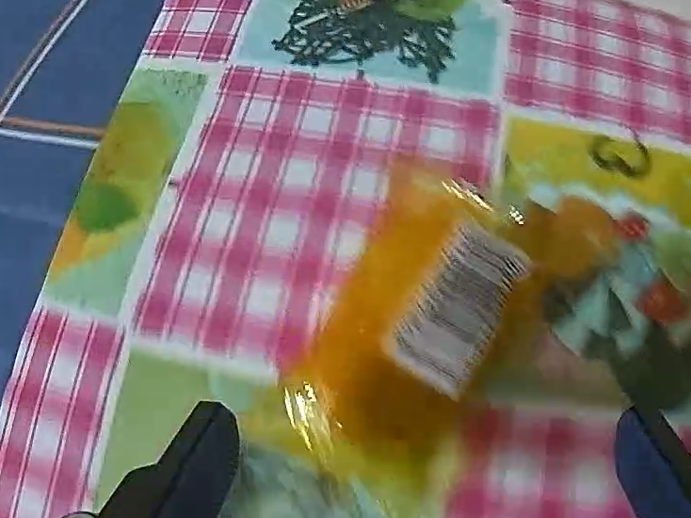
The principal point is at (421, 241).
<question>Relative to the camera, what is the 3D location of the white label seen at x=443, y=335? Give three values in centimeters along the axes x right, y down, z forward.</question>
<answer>(0.6, 2.1, 15.5)</answer>
